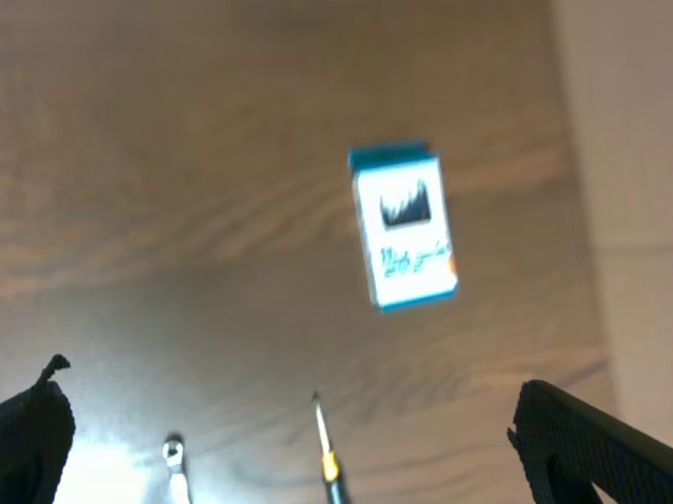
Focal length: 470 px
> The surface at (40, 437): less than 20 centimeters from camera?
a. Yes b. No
a.
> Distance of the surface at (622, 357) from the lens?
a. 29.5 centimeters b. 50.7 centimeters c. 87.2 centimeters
b.
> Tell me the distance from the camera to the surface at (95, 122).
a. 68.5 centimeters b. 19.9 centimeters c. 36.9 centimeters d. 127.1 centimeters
c.
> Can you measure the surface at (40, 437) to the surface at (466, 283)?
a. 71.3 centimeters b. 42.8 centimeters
b.
